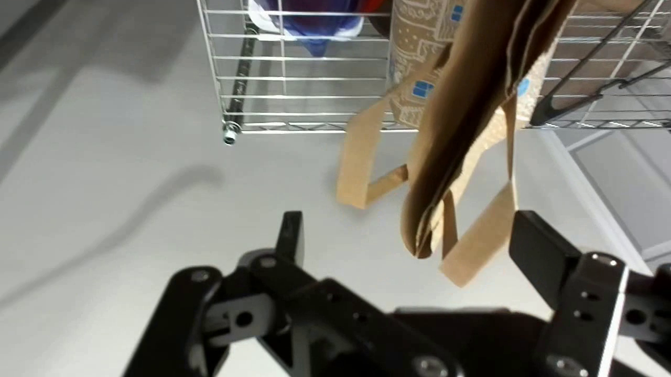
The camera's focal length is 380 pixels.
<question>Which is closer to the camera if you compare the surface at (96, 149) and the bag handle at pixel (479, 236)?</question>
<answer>the bag handle at pixel (479, 236)</answer>
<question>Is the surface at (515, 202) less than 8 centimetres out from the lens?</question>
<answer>no</answer>
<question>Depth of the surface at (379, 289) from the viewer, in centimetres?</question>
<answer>59.3 centimetres</answer>
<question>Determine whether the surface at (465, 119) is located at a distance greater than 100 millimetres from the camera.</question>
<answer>yes</answer>
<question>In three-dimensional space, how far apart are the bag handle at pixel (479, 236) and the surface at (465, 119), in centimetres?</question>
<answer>7.9 centimetres</answer>
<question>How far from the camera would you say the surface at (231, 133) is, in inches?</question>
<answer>22.3 inches</answer>
